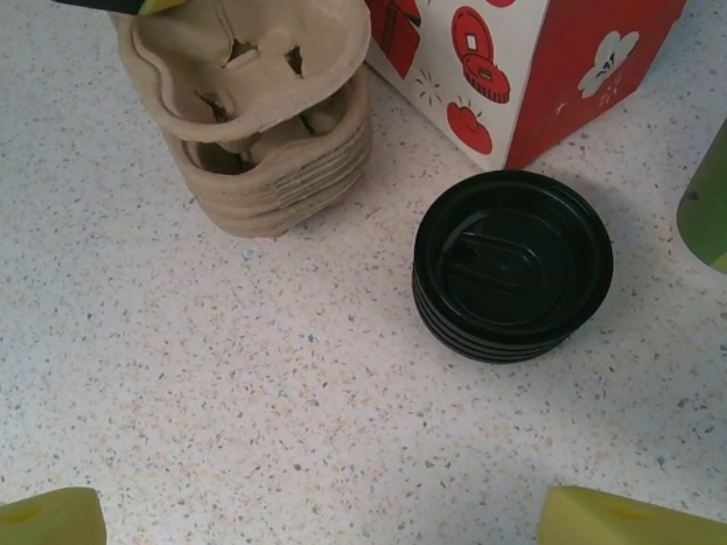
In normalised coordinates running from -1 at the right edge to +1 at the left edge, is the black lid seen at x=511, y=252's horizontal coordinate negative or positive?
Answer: negative
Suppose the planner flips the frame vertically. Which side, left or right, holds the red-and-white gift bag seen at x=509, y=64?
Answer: right
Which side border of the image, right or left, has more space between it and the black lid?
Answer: left
